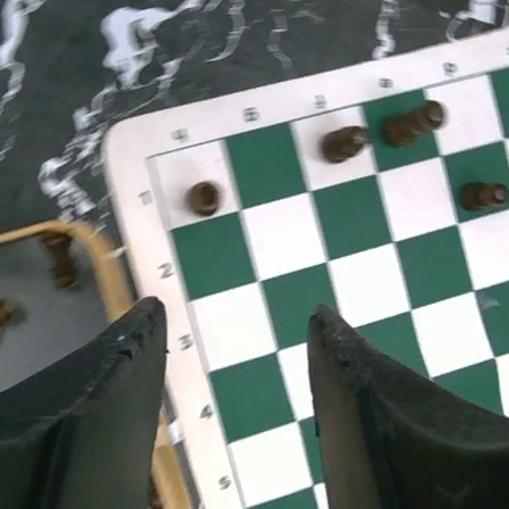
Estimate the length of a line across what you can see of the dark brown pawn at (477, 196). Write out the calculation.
Physical size ≈ 2.5 cm
Endpoints: (460, 196), (508, 196)
Size in pixels = 508 - 460 = 48 px
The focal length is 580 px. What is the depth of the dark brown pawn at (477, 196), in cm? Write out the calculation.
Depth = focal length × physical size / size in pixels = 580 × 2.5 / 48 = 30.2 cm
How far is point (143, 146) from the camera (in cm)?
28.2
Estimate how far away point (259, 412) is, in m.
0.290
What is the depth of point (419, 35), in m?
0.300
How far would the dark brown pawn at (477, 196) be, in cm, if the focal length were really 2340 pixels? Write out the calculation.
Depth = focal length × physical size / size in pixels = 2340 × 2.5 / 48 = 121.9 cm
